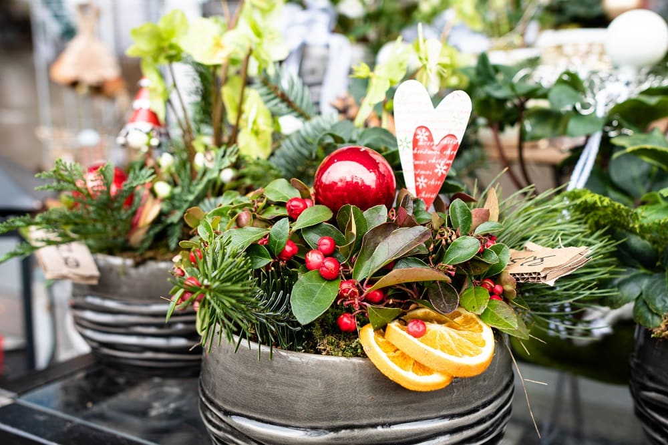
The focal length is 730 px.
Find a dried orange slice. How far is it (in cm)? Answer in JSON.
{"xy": [446, 341], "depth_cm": 48.8}
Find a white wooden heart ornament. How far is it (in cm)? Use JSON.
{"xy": [427, 135], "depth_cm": 59.1}
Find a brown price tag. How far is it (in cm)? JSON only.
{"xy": [545, 262], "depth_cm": 52.2}
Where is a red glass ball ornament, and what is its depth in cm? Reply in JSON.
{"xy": [354, 179], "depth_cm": 54.2}
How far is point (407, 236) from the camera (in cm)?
49.1
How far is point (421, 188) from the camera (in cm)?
60.0
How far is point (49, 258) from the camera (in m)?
0.705
